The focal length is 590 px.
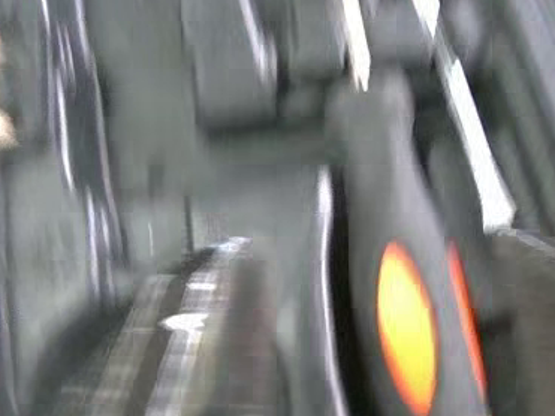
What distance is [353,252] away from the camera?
5.28 inches

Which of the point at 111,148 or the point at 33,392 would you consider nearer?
the point at 33,392

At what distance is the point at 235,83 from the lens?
154 millimetres

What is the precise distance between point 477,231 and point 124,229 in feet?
0.281

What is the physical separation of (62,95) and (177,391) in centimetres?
11.9

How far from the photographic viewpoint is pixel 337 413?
0.400 feet

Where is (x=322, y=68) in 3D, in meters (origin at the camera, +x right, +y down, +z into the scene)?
(0.012, -0.036, 0.151)

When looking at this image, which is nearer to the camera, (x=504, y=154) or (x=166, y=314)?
(x=166, y=314)

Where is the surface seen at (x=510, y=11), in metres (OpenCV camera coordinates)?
(0.058, -0.049, 0.142)

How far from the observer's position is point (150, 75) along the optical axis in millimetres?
168

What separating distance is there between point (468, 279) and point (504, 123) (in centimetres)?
3.8

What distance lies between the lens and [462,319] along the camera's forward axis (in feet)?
0.410

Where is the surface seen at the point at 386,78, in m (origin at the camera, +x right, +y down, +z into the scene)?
(0.028, -0.032, 0.146)

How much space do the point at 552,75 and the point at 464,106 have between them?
21 millimetres

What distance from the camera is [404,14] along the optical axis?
15.3 cm

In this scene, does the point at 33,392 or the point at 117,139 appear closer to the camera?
the point at 33,392

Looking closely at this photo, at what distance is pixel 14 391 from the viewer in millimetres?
132

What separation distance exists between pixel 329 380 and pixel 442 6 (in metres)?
0.099

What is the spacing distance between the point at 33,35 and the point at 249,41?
60mm

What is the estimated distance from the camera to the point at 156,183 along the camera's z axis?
0.155 m

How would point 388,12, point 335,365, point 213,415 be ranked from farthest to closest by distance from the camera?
point 388,12 > point 335,365 > point 213,415

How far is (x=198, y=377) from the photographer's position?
6.4cm

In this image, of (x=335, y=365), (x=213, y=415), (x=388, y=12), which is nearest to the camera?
(x=213, y=415)
